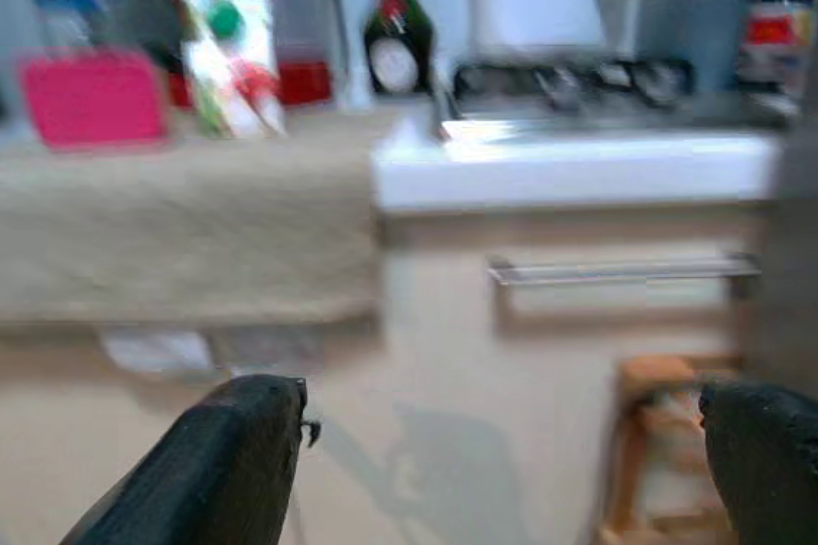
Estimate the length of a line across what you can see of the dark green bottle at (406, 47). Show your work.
Actual size ≈ 8.9 cm
Edges: (365, 47), (433, 47)
Size in pixels = 433 − 365 = 68 px
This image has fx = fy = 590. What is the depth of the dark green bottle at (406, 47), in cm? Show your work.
Distance = focal length × actual size / size in pixels = 590 × 8.9 / 68 = 77.2 cm
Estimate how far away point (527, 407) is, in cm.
49.6
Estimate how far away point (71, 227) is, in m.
0.383
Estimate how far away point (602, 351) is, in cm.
47.3
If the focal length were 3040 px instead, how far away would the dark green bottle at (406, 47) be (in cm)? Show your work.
Distance = focal length × actual size / size in pixels = 3040 × 8.9 / 68 = 397.9 cm
